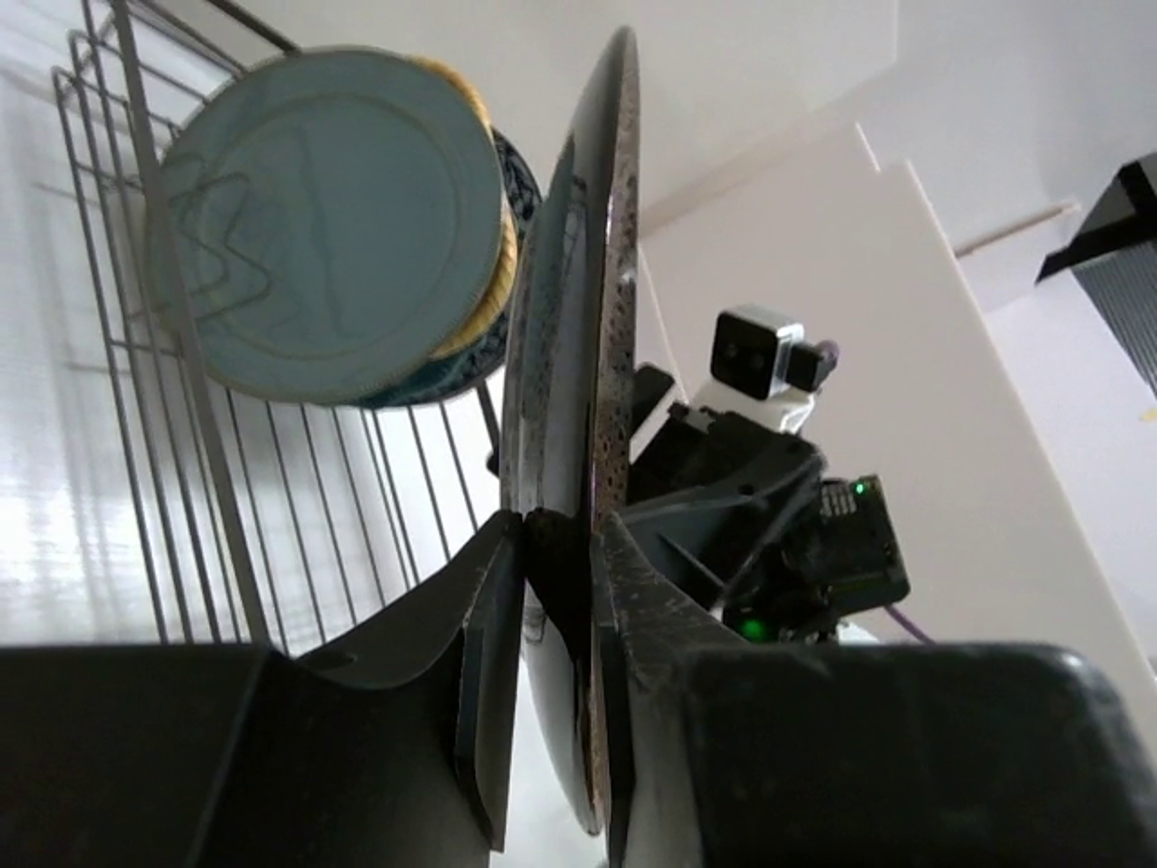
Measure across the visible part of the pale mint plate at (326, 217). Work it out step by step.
True span ≈ 21.9 cm
Opposite edges: (297, 402), (379, 51)
Span in the image = √((379 - 297)² + (402 - 51)²) = 360 px
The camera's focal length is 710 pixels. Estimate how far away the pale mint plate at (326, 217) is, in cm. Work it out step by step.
Depth = focal length · true span / span in the image = 710 · 21.9 / 360 = 43.2 cm
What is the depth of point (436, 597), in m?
0.095
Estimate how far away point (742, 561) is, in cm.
31.0
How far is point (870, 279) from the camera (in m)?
0.892
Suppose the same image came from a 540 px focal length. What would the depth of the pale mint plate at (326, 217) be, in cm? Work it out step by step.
Depth = focal length · true span / span in the image = 540 · 21.9 / 360 = 32.9 cm
